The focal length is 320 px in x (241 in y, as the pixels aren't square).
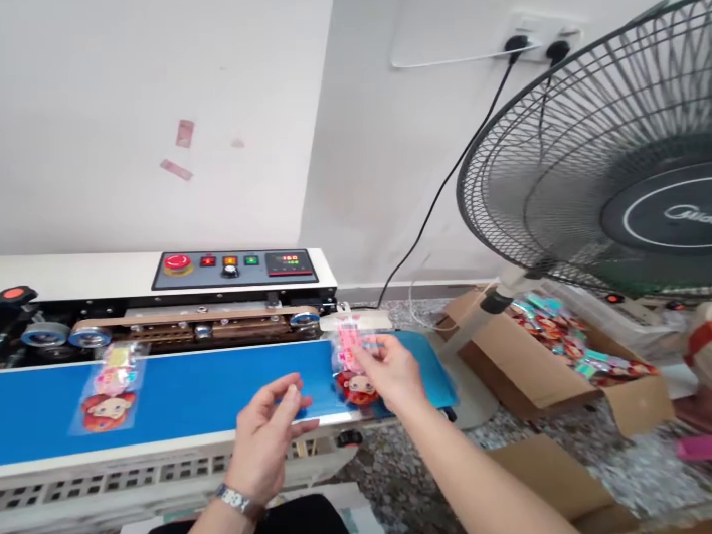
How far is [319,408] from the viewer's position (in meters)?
0.48

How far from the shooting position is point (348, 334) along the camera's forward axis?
48.0 centimetres

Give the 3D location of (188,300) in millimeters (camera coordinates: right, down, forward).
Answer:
(-252, 67, 447)

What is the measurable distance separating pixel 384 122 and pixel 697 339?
109.2 centimetres

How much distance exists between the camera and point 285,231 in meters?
0.60

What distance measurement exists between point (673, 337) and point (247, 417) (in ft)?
4.21

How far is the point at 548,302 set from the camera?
102.4 centimetres

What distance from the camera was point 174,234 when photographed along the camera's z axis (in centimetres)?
53.3

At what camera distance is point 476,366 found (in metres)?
1.03

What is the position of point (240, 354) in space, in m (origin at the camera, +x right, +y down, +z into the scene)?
(-0.172, 0.170, 0.457)

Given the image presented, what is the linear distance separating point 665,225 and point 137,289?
63.4 centimetres

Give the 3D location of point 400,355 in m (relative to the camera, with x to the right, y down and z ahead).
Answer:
(0.052, 0.148, 0.428)

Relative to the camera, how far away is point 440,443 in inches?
13.49

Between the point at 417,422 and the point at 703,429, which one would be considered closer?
the point at 417,422

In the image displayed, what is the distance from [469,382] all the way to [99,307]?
37.80 inches

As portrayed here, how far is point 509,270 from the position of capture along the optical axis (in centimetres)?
66.6

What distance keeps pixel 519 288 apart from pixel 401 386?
16.86 inches

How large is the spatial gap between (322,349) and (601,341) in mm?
904

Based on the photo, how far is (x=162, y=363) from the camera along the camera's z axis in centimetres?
42.0
